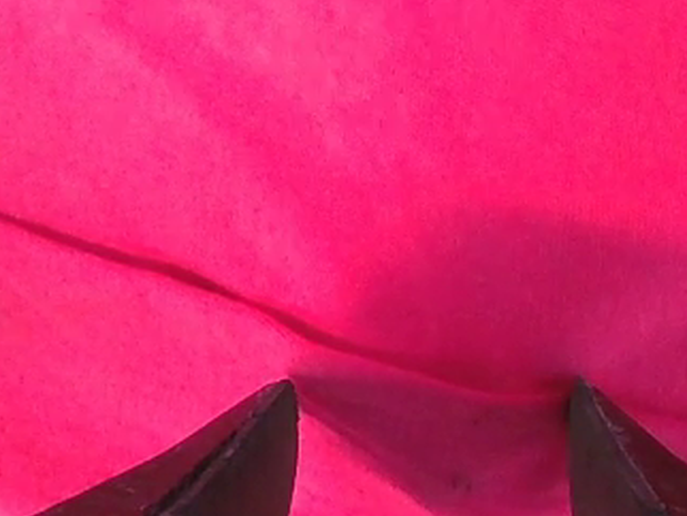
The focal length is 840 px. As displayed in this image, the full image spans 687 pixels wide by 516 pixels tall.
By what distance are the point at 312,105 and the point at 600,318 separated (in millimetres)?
59

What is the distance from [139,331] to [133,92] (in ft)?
0.153

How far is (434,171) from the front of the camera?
0.135 metres

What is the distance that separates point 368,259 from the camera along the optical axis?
0.146 m

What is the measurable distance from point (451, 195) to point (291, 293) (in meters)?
0.036

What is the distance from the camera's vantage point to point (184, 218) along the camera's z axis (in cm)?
15.4

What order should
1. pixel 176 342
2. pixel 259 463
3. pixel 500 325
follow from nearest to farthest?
pixel 259 463, pixel 500 325, pixel 176 342

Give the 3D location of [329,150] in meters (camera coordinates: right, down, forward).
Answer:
(-0.002, -0.017, 0.140)

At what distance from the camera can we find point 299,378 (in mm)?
161

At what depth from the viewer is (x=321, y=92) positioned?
0.136 m

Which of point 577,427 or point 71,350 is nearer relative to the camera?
point 577,427

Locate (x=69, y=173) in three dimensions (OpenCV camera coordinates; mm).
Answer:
(-48, -15, 157)

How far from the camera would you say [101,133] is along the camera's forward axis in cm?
15.1

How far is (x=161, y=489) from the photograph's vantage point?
97 millimetres

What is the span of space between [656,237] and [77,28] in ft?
0.323

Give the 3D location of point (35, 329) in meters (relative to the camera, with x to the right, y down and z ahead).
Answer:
(-0.060, 0.014, 0.174)

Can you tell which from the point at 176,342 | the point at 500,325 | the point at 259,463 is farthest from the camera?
the point at 176,342

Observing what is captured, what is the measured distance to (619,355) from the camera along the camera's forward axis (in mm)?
139

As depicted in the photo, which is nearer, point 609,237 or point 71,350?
point 609,237

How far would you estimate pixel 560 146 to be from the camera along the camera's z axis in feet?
0.416

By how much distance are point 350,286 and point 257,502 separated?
0.043m

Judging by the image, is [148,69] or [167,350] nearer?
[148,69]

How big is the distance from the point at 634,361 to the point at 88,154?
0.333ft
